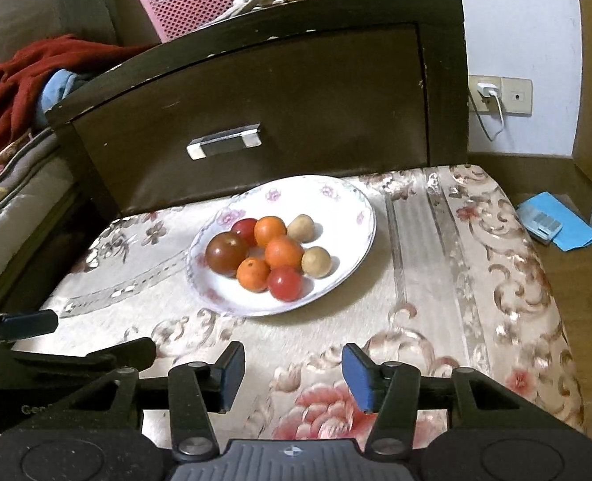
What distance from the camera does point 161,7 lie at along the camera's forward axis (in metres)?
0.424

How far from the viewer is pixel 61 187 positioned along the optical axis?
1.377 ft

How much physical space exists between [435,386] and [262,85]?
321 millimetres

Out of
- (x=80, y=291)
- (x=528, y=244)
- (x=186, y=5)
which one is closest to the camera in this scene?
(x=528, y=244)

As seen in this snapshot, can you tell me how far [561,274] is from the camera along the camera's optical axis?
0.504m

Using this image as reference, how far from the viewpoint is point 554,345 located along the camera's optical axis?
17.0 centimetres

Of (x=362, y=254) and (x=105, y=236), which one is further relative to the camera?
(x=105, y=236)

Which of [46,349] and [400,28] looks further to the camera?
[46,349]

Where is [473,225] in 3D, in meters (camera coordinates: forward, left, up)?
(0.276, -0.166, 0.017)

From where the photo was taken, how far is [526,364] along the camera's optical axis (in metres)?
0.169

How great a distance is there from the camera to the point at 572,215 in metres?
0.596

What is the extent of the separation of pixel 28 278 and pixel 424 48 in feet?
1.822

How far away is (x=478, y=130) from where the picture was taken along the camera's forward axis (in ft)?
2.138

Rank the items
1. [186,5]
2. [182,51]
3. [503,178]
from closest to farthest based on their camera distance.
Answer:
[182,51] < [186,5] < [503,178]

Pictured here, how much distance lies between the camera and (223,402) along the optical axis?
0.087m

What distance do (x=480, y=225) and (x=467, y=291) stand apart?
0.268ft

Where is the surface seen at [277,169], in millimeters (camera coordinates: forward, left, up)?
(381, 21, 84)

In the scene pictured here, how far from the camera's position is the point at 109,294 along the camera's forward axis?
346 millimetres

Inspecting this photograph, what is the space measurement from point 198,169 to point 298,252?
0.203m

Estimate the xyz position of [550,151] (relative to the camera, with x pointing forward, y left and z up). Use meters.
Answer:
(0.627, -0.641, 0.243)

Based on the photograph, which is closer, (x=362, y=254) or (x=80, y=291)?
(x=362, y=254)

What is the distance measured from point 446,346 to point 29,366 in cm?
24.6

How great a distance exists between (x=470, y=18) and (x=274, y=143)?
0.553 m
